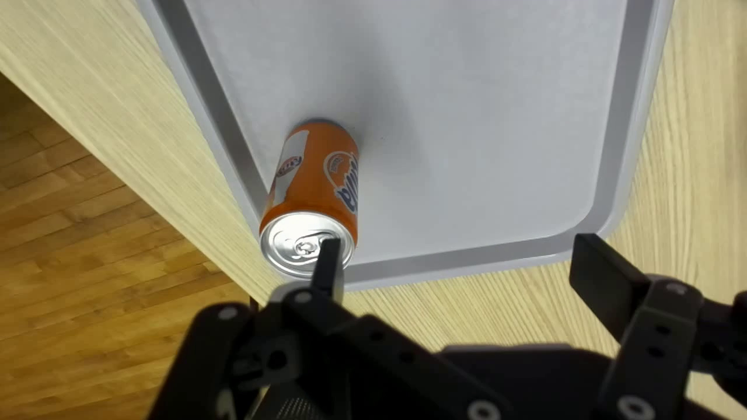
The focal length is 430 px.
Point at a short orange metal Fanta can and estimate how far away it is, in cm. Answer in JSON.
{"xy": [315, 181], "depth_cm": 24.6}
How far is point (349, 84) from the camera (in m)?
0.291
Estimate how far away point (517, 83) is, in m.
0.293
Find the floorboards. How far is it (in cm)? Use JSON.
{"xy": [105, 245], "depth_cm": 135.7}
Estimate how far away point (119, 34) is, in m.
0.269
